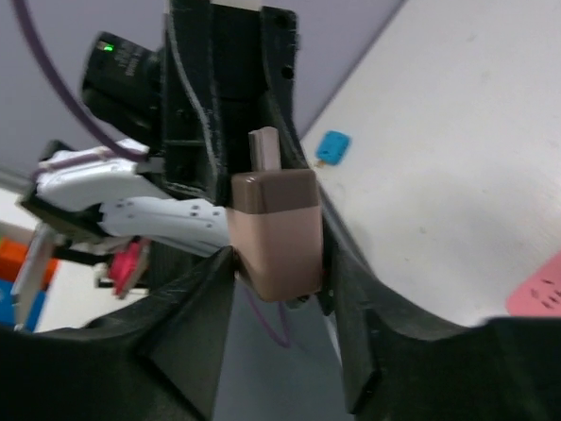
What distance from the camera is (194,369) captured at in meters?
0.09

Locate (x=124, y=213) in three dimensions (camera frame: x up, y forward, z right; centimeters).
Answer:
(-0.4, 49.5, -20.6)

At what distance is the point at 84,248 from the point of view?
4.611ft

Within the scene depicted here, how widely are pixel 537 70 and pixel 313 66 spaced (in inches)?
15.78

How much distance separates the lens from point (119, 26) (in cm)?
57.9

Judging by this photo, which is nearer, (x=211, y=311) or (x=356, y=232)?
(x=211, y=311)

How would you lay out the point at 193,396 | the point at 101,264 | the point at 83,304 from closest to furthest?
the point at 193,396
the point at 101,264
the point at 83,304

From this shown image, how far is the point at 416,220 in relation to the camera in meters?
0.46

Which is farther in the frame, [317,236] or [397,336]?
[317,236]

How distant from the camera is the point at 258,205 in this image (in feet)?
0.40

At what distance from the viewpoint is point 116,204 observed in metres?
0.50

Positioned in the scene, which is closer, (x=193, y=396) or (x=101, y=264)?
(x=193, y=396)

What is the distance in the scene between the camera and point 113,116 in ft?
0.91

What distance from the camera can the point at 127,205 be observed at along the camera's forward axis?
1.628 feet

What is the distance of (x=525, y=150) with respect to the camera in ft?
1.23

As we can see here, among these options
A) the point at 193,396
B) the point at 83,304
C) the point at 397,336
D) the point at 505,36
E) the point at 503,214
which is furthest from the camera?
the point at 83,304

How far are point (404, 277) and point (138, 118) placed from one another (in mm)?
339

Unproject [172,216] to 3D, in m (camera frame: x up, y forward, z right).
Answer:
(-0.008, 0.495, -0.142)

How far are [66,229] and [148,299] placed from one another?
1.570ft

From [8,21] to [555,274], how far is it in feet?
2.44

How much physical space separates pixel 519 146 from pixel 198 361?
0.41 metres

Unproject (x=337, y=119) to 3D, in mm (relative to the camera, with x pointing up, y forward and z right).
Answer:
(174, 704, 109)

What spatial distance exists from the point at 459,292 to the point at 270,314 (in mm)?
336
